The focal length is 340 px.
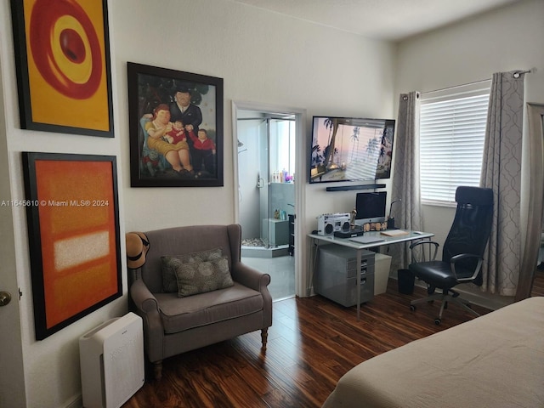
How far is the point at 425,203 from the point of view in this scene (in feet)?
14.0

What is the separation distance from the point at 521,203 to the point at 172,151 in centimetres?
335

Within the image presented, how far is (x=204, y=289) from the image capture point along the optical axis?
2.79 meters

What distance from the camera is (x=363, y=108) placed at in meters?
4.29

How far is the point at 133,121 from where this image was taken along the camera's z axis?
280cm

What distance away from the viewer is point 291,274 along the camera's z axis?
4816 mm

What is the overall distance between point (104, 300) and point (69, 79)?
4.61 feet

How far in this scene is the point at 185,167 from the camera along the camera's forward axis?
10.2 feet

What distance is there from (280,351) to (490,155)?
2788 mm

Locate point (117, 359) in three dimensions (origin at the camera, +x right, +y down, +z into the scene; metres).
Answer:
(-0.93, 0.94, 2.07)

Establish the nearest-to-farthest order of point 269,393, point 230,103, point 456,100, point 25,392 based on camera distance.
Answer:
point 25,392 < point 269,393 < point 230,103 < point 456,100

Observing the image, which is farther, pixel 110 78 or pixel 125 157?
pixel 125 157

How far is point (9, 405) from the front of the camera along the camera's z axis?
175 cm

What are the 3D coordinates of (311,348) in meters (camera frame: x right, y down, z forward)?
(0.33, 1.20, 2.87)

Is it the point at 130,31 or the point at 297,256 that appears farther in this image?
the point at 297,256

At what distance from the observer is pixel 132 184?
286 cm

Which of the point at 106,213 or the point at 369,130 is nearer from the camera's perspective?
the point at 106,213

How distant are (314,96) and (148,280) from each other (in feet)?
8.52

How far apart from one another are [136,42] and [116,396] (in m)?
2.58

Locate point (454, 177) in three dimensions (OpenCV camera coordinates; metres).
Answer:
(2.10, -0.31, 3.97)

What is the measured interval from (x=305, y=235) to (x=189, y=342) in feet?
6.12

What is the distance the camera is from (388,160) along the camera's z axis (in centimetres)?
441

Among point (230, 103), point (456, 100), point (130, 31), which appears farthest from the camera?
point (456, 100)
